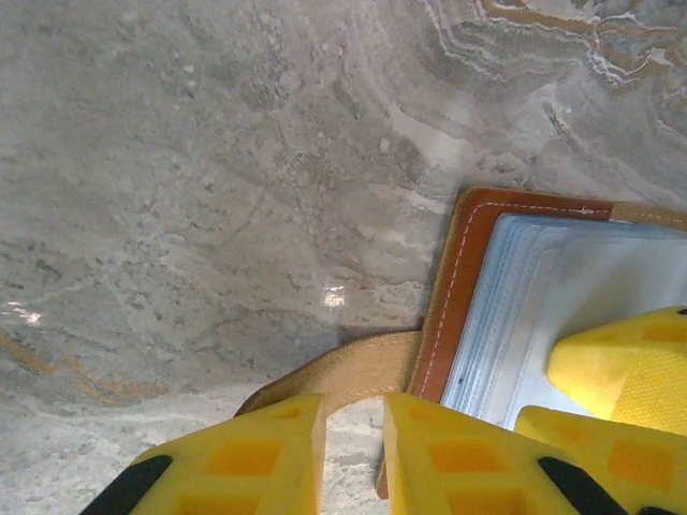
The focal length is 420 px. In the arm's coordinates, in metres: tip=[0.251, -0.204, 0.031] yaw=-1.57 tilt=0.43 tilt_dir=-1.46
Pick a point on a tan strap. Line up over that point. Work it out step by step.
Tan strap: pixel (368, 367)
Spot straight below the gripper: (325, 369)
Offset right in the picture ~ 0.013 m
Offset up in the picture ~ -0.003 m
Picture right, in the arm's axes = (cos(yaw), sin(yaw)) = (cos(-1.57), sin(-1.57)) = (0.001, -1.000)
Picture up, in the arm's axes = (-sin(yaw), cos(yaw)) = (1.000, 0.001)
Move = offset right * picture right + offset up * picture up = 0.013 * (0.001, -1.000) + (-0.003) * (1.000, 0.001) = (-0.003, -0.013) m
New position = tip + move = (0.251, -0.204) + (-0.003, -0.013) = (0.248, -0.217) m
Length of the move = sqrt((-0.003)**2 + (-0.013)**2) = 0.013 m
Lined up before the move (within 0.02 m)? 0.013 < 0.02, so yes
